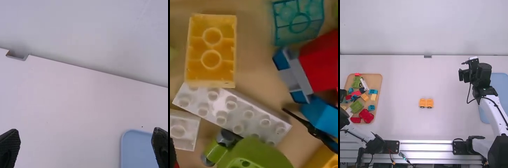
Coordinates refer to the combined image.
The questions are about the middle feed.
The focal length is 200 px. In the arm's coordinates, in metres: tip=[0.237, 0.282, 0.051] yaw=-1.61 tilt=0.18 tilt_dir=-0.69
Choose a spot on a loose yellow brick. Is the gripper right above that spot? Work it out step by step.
Loose yellow brick: at (210, 66)
Going straight down, the gripper lands at: (251, 88)
Error right in the picture ≈ -0.028 m
Error up in the picture ≈ 0.028 m
Picture right, in the arm's axes = (cos(yaw), sin(yaw)) = (cos(-1.61), sin(-1.61)) = (-0.039, -0.999)
Picture up, in the arm's axes = (-sin(yaw), cos(yaw)) = (0.999, -0.039)
Move = error right * picture right + error up * picture up = -0.028 * (-0.039, -0.999) + 0.028 * (0.999, -0.039) = (0.029, 0.027) m
Goal = tip + move = (0.237, 0.282) + (0.029, 0.027) = (0.266, 0.309) m
Length of the move = sqrt(0.029^2 + 0.027^2) = 0.040 m
Lined up (within 0.02 m)? 0.040 >= 0.02, so no
